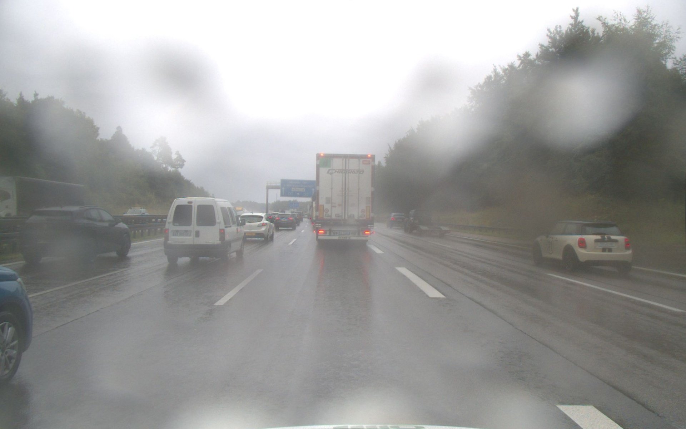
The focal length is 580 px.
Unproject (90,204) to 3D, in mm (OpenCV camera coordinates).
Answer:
(-7095, -172, 15871)

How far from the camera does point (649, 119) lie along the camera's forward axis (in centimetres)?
3523

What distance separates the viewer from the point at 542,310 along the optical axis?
931 centimetres

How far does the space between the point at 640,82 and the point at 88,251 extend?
34.2 metres

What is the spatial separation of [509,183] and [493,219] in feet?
38.4

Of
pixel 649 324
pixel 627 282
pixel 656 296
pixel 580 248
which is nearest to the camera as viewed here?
pixel 649 324

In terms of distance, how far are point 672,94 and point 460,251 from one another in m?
21.6

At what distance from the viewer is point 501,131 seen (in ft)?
225

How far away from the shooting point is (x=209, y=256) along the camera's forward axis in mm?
16361

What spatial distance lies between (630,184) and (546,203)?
8992 mm

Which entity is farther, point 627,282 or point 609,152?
point 609,152

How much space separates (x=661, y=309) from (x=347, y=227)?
1679 centimetres

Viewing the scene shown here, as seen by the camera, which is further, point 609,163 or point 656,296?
point 609,163

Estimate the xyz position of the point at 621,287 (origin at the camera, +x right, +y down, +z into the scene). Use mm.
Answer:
(5906, 1568, 12465)

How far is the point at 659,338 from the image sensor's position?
7.24 m

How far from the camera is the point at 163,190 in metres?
16.1

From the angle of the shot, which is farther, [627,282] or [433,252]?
[433,252]

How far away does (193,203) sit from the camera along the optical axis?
1628 cm

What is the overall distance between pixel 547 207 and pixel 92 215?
3760 centimetres

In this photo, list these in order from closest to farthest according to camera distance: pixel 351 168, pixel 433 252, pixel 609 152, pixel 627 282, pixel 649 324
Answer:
pixel 649 324, pixel 627 282, pixel 351 168, pixel 609 152, pixel 433 252

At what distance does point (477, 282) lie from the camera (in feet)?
43.2

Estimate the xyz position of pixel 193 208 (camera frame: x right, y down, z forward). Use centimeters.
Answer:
(-438, -8, 1627)

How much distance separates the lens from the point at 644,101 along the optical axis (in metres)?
36.4
